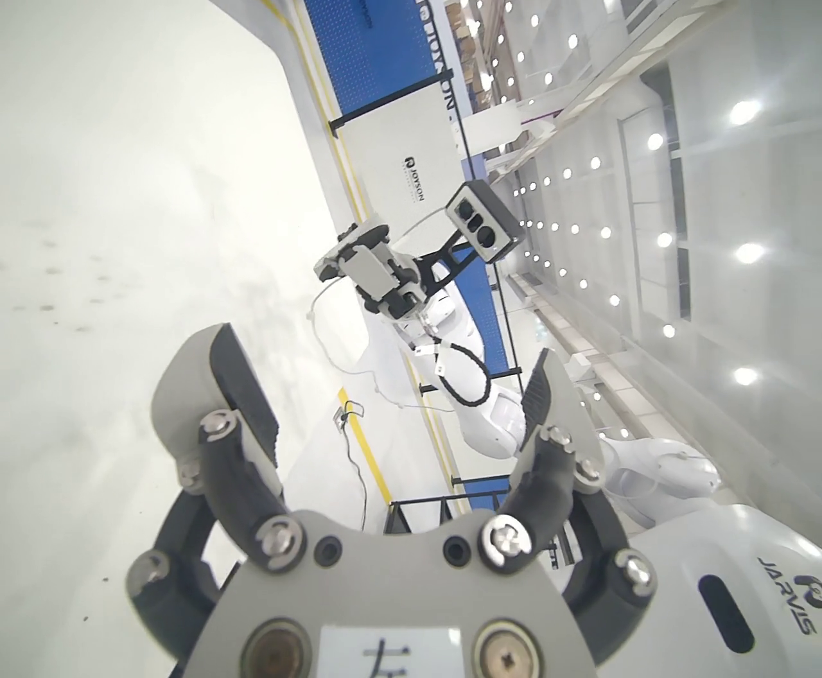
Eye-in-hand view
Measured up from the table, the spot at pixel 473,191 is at 26.3cm.
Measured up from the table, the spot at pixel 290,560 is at 20.2cm.
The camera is 24.1cm above the table.
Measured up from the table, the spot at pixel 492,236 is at 27.1cm.
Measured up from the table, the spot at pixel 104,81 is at 0.0cm.
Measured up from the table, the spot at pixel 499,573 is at 23.8cm.
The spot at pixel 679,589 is 40.4cm above the table.
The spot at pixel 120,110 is 0.0cm above the table.
